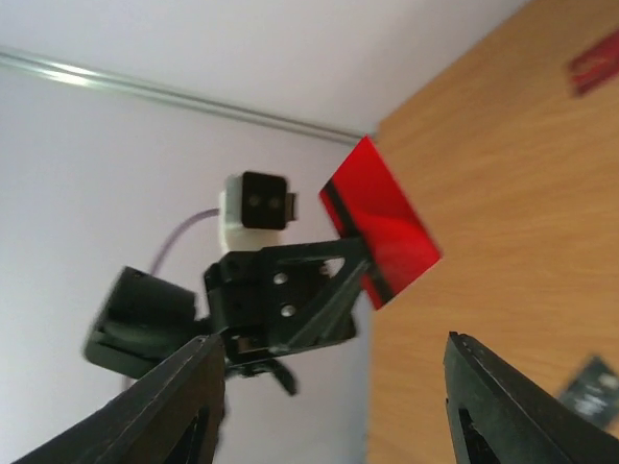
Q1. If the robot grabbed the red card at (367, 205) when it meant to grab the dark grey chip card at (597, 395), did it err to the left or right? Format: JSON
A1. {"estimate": "left"}

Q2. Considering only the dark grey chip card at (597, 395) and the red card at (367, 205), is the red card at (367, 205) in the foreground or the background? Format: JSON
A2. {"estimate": "the foreground"}

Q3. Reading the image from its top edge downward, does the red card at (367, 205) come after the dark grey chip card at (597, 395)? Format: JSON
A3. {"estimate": "no"}

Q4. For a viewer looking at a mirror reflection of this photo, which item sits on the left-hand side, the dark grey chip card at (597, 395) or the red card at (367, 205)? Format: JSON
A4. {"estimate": "the dark grey chip card"}

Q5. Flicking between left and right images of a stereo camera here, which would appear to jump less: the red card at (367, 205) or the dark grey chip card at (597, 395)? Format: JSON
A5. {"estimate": "the dark grey chip card"}

